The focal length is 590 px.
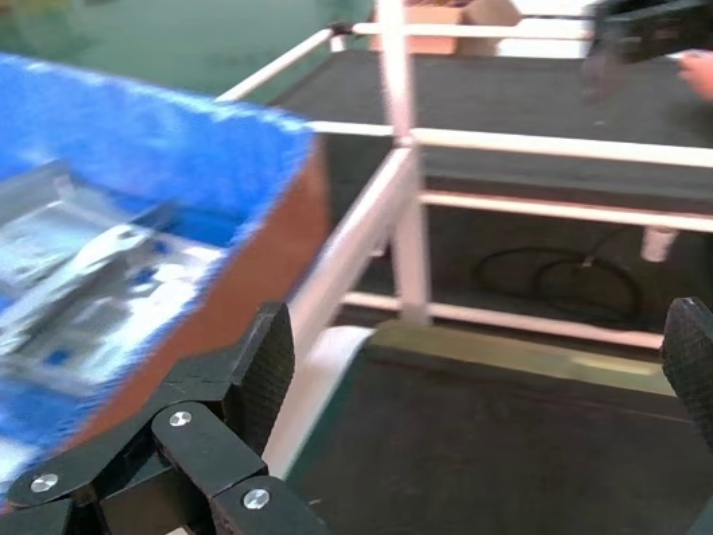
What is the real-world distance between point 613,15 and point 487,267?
112.8cm

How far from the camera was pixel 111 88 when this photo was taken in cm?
43.6

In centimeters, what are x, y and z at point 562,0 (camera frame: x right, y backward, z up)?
(105.5, -291.2, 136.8)

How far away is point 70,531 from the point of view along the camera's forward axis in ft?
0.294

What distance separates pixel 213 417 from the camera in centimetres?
10.8

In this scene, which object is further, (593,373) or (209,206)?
(593,373)

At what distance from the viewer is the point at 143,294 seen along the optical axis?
37.7 centimetres

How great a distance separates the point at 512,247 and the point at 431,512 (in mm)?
1049

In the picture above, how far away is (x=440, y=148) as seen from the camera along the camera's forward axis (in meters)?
1.116

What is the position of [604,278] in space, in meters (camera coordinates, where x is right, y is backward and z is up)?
(0.577, -1.299, -0.025)

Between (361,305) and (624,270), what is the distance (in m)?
0.624

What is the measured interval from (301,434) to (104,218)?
10.22 inches

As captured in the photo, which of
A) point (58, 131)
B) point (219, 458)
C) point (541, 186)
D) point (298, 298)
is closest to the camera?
point (219, 458)

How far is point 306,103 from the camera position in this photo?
4.798ft

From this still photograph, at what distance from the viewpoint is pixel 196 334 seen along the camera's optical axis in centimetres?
25.2

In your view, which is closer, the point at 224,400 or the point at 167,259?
the point at 224,400

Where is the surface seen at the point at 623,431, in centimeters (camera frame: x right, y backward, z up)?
(24.2, -49.9, -15.0)

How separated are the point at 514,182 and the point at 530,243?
1.573 feet

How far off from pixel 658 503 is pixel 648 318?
83.1cm

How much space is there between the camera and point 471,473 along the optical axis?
1.613ft

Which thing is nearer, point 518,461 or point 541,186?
point 518,461

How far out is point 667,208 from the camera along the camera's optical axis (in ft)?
3.016

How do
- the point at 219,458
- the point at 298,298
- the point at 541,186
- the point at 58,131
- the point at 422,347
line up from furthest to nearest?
the point at 541,186 > the point at 422,347 > the point at 58,131 > the point at 298,298 > the point at 219,458
